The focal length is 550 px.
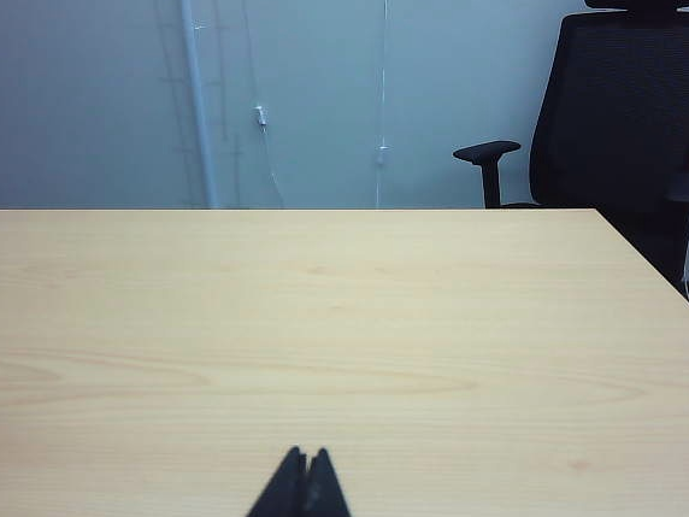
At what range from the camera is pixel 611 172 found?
5.431ft

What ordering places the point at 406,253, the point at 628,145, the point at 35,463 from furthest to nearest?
the point at 628,145
the point at 406,253
the point at 35,463

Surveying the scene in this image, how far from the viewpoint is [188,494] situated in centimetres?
31.8

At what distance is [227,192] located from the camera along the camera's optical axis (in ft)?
7.69

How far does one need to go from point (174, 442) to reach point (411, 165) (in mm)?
1980

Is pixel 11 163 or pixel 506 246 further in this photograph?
pixel 11 163

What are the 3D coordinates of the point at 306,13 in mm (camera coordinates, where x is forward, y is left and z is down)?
(2038, 139, -903)

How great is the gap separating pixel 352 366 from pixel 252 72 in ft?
6.33

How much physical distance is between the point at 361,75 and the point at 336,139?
266mm

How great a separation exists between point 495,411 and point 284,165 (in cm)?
199.6

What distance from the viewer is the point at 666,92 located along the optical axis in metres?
1.53

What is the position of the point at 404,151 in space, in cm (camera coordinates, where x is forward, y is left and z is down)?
(221.4, -24.2, -43.5)

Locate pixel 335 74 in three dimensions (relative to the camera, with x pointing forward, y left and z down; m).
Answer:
(2.122, 0.034, -0.712)

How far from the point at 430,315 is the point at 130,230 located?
1.340 ft

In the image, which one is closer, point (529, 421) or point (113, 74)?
point (529, 421)

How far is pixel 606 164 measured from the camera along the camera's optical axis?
166.0cm

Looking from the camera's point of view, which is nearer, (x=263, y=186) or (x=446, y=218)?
(x=446, y=218)

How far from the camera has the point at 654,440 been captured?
0.35 m

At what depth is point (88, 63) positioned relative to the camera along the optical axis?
85.07 inches

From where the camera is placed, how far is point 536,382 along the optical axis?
1.345 ft

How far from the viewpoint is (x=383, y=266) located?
0.60m

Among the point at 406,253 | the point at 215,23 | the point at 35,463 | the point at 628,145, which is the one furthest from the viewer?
the point at 215,23

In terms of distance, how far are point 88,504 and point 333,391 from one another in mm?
168
